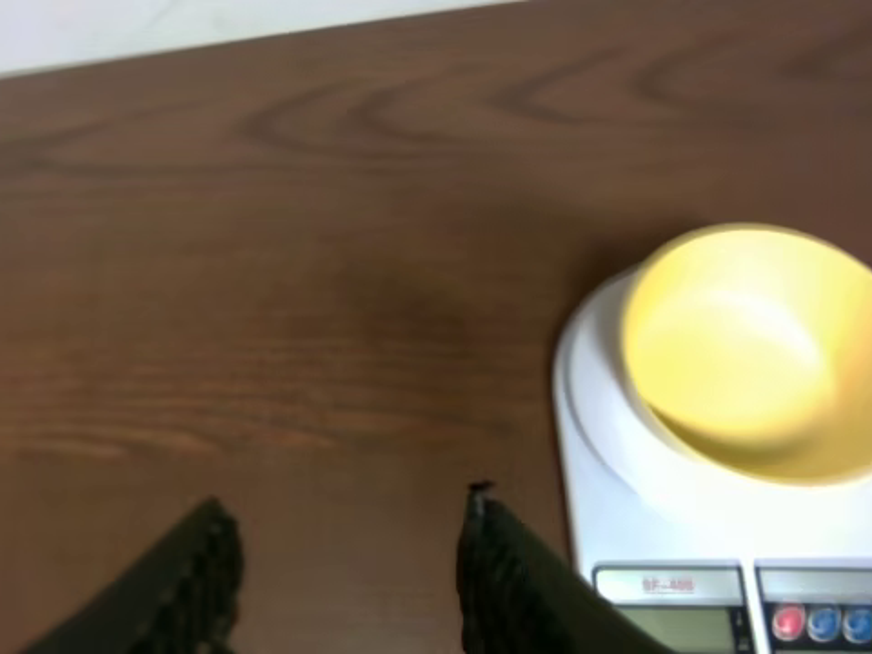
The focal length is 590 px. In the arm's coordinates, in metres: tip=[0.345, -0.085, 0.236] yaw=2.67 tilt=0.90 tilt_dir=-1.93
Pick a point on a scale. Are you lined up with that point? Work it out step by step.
Scale: at (749, 565)
Where the gripper would land if it went straight down: (409, 584)
Offset right in the picture ≈ 0.160 m
Offset up in the picture ≈ 0.008 m
Picture right, in the arm's axes = (cos(yaw), sin(yaw)) = (cos(2.67), sin(2.67)) = (-0.891, 0.454)
Picture up, in the arm's axes = (-sin(yaw), cos(yaw)) = (-0.454, -0.891)
Move = offset right × picture right + offset up × picture up = 0.160 × (-0.891, 0.454) + 0.008 × (-0.454, -0.891) = (-0.146, 0.066) m
New position = tip + move = (0.345, -0.085) + (-0.146, 0.066) = (0.199, -0.019) m
Length of the move = √((-0.146)² + 0.066²) = 0.160 m
Lined up (within 0.02 m)? 0.160 ≥ 0.02, so no
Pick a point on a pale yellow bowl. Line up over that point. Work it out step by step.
Pale yellow bowl: at (772, 344)
Where the gripper would land if it went straight down: (409, 584)
Offset right in the picture ≈ 0.185 m
Offset up in the picture ≈ 0.109 m
Picture right, in the arm's axes = (cos(yaw), sin(yaw)) = (cos(2.67), sin(2.67)) = (-0.891, 0.454)
Picture up, in the arm's axes = (-sin(yaw), cos(yaw)) = (-0.454, -0.891)
Move = offset right × picture right + offset up × picture up = 0.185 × (-0.891, 0.454) + 0.109 × (-0.454, -0.891) = (-0.214, -0.013) m
New position = tip + move = (0.345, -0.085) + (-0.214, -0.013) = (0.131, -0.098) m
Length of the move = √((-0.214)² + (-0.013)²) = 0.214 m
Lined up to begin with (within 0.02 m)? 0.214 ≥ 0.02, so no
